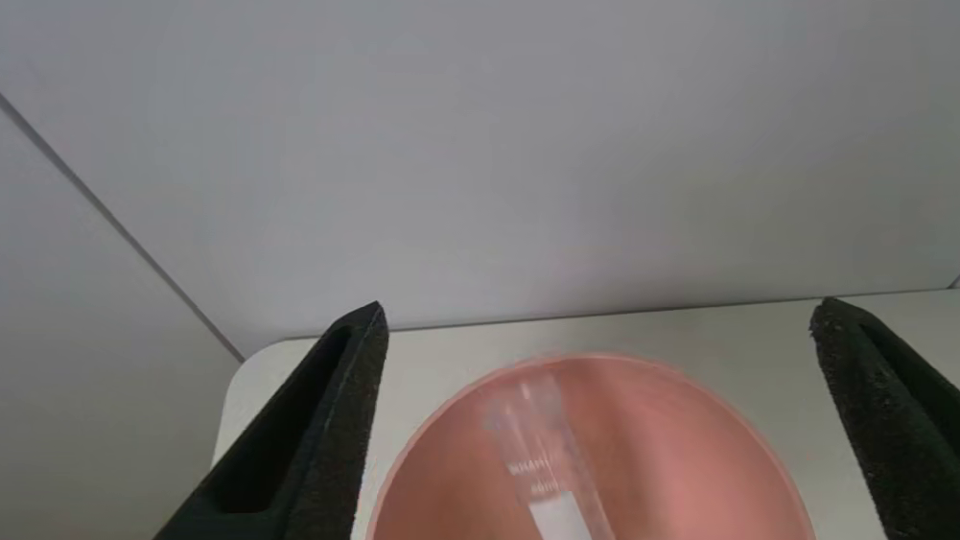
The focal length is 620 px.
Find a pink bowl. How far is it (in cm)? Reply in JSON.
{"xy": [715, 499], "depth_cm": 24.1}
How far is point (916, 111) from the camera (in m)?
0.230
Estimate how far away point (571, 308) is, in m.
0.329
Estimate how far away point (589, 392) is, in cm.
25.7
